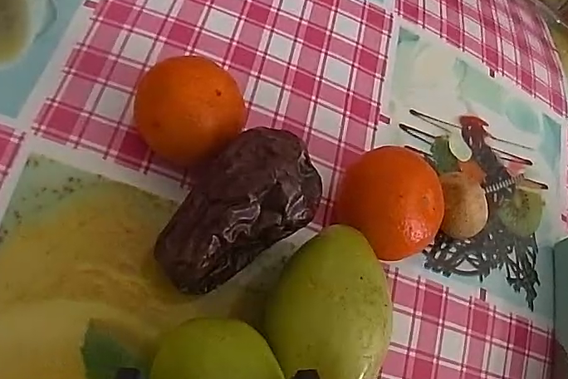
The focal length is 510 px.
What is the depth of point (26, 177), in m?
0.15
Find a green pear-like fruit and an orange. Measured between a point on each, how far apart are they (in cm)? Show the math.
Green pear-like fruit: at (329, 307), depth ≈ 13.5 cm
Orange: at (191, 111), depth ≈ 14.7 cm
Gap in the image plane ≈ 6.8 cm
Depth gap = 14.7 − 13.5 = 1.2 cm
Straight-line distance = √(gap in the image plane² + depth gap²) = √(6.8² + 1.2²) = 6.9 cm
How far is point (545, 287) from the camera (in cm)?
20.1
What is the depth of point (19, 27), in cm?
17.0
